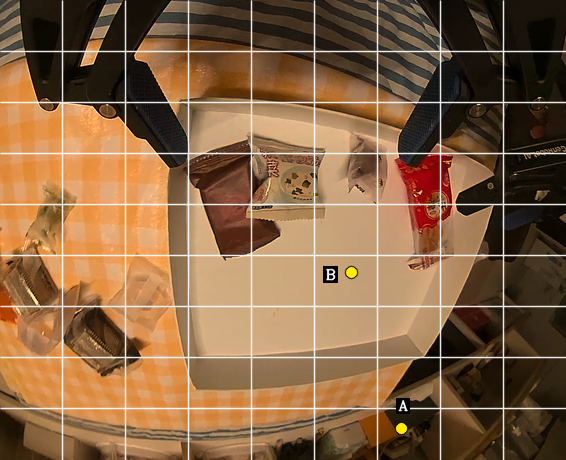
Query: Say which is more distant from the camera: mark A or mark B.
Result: mark A
